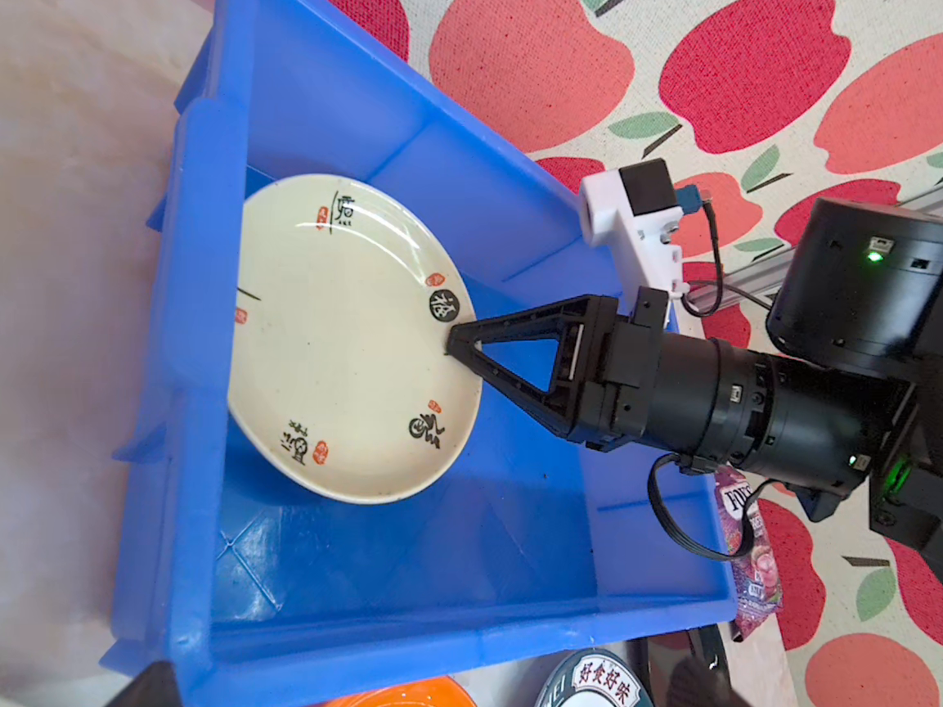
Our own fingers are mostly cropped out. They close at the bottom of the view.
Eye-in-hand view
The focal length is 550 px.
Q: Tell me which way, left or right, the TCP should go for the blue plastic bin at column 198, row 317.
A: left
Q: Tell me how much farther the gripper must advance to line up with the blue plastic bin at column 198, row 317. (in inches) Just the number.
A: 3
